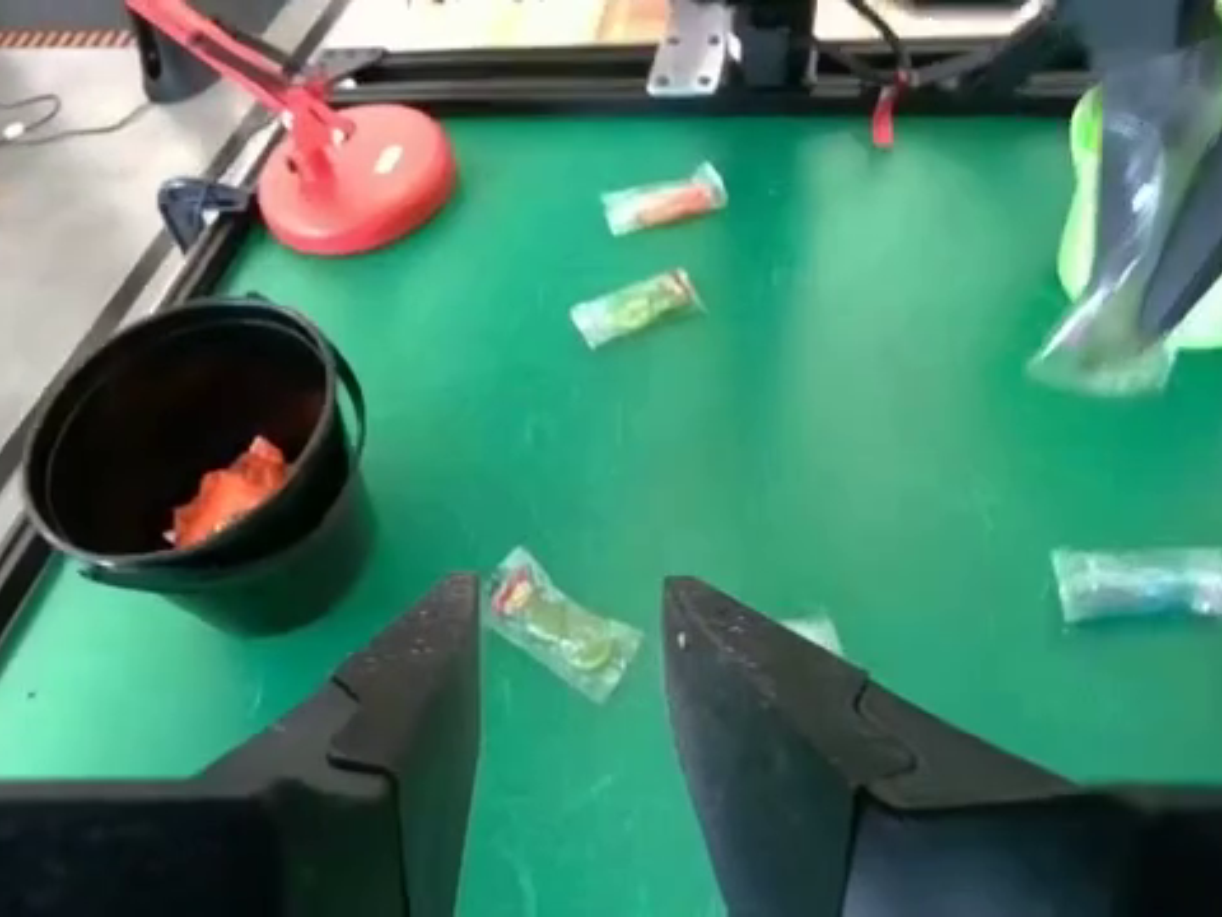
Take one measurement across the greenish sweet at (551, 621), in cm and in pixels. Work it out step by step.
Real size: about 8.0 cm
Edges: (492, 578), (624, 673)
Size in the image = sqrt((624 - 492)^2 + (673 - 578)^2) = 163 px
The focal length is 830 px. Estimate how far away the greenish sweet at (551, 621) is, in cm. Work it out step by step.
Distance = focal length * real size / size in the image = 830 * 8.0 / 163 = 40.7 cm
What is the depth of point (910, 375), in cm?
44.2
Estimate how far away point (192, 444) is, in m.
0.452
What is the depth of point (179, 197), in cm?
61.7
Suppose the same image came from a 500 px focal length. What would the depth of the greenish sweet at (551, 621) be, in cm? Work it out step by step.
Distance = focal length * real size / size in the image = 500 * 8.0 / 163 = 24.5 cm
